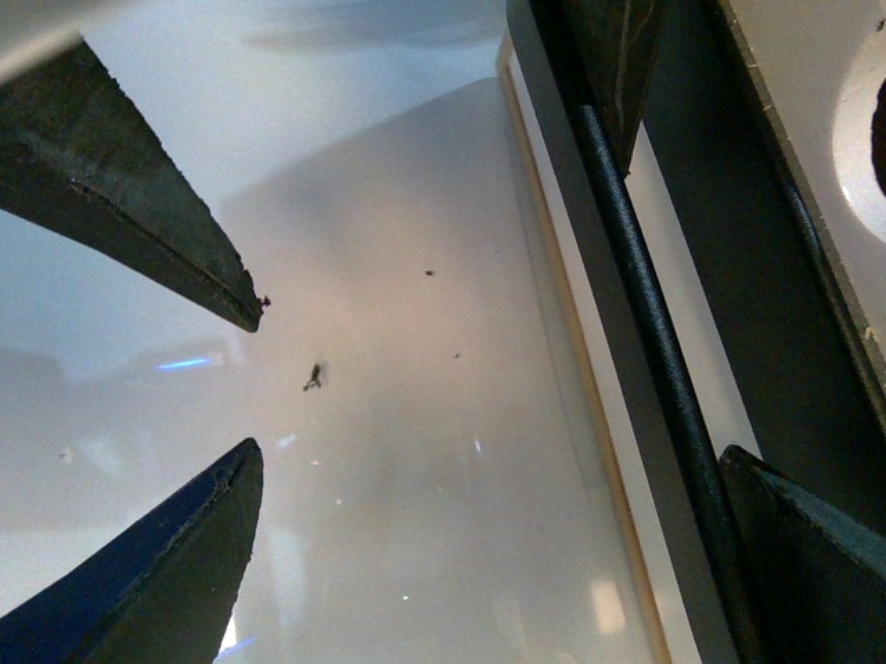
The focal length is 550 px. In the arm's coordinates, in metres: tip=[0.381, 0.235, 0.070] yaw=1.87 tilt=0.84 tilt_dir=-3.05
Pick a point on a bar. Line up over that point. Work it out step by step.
Bar: pixel (651, 318)
Spot straight below the gripper: (379, 485)
Error right in the picture ≈ 0.022 m
Error up in the picture ≈ 0.023 m
Picture right, in the arm's axes = (cos(yaw), sin(yaw)) = (cos(1.87), sin(1.87)) = (-0.295, 0.956)
Picture up, in the arm's axes = (-sin(yaw), cos(yaw)) = (-0.956, -0.295)
Move = error right · picture right + error up · picture up = 0.022 · (-0.295, 0.956) + 0.023 · (-0.956, -0.295) = (-0.028, 0.014) m
New position = tip + move = (0.381, 0.235) + (-0.028, 0.014) = (0.353, 0.249) m
Distance to move = √((-0.028)² + 0.014²) = 0.031 m
Lined up already (within 0.02 m)? 0.031 ≥ 0.02, so no
